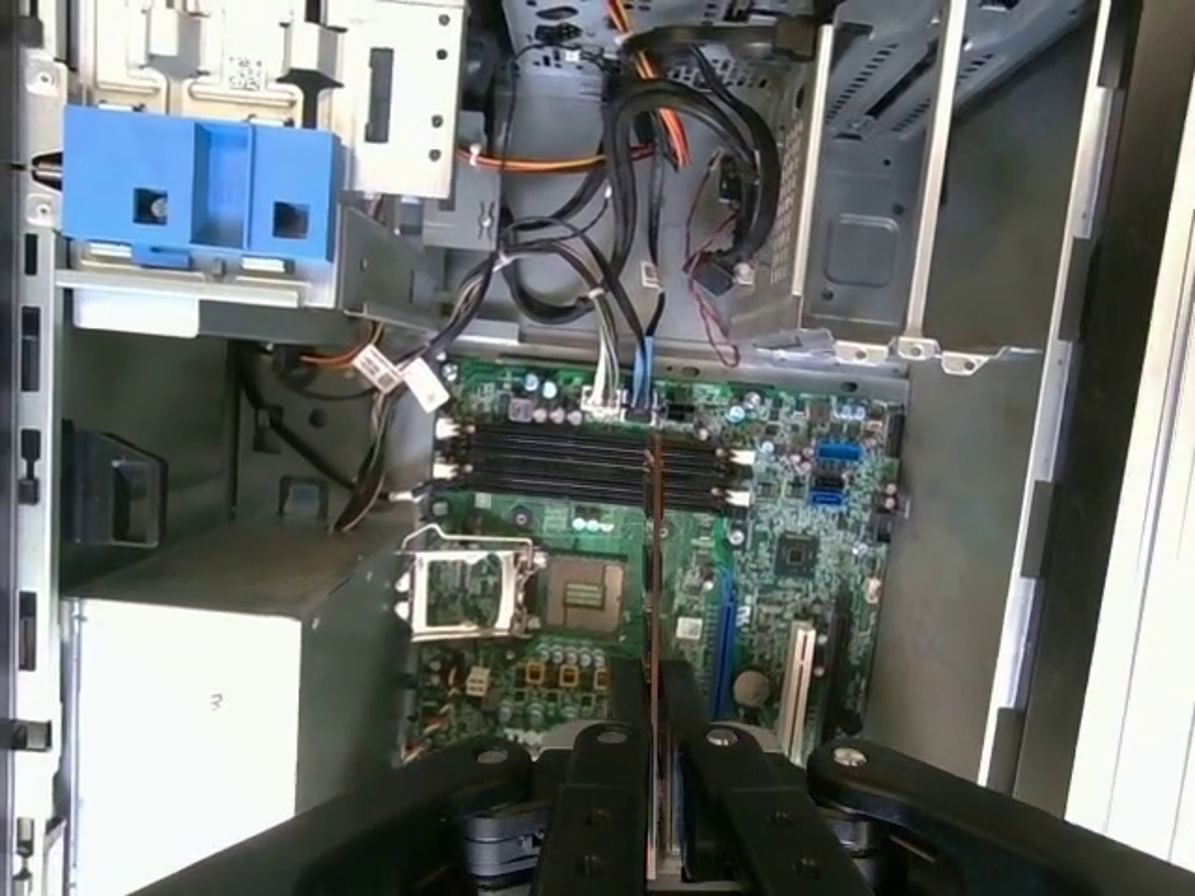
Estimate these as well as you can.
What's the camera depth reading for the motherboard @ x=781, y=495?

About 15.2 inches.

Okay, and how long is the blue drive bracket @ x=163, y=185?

About 3.3 inches.

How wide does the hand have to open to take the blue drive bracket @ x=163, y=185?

About 1.6 inches.

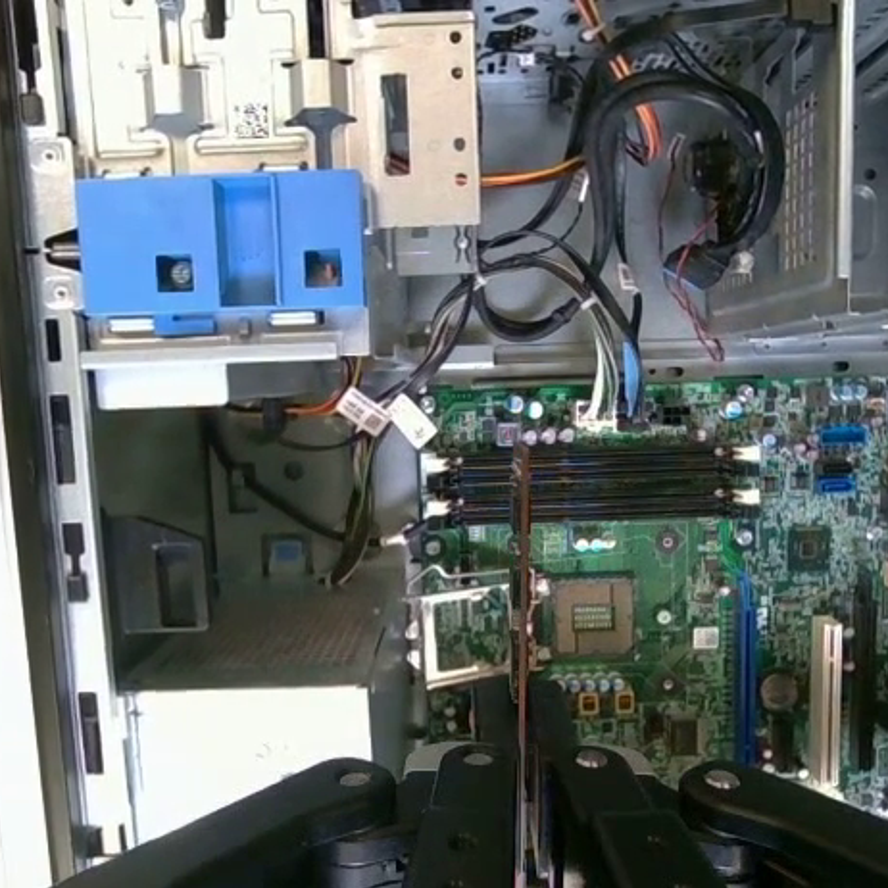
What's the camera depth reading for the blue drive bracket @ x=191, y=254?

About 8.6 inches.

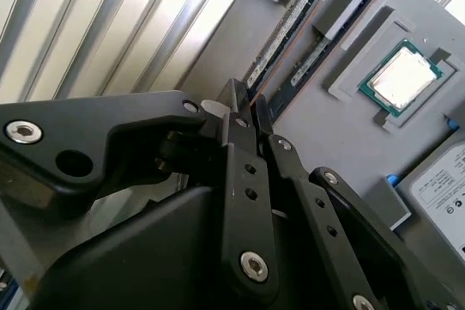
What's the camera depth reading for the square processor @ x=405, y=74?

About 7.8 inches.

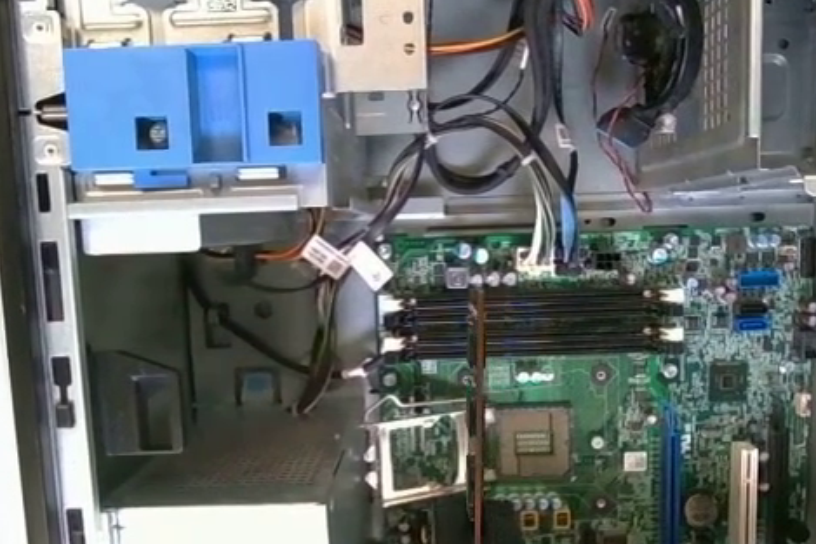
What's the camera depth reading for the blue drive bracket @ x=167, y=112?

About 8.6 inches.

